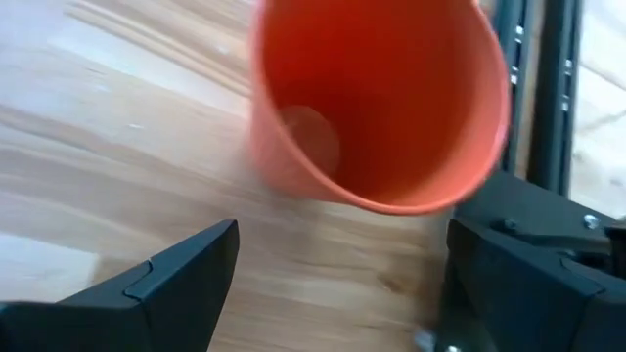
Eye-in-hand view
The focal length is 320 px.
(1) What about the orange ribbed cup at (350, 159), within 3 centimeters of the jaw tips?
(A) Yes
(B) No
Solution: B
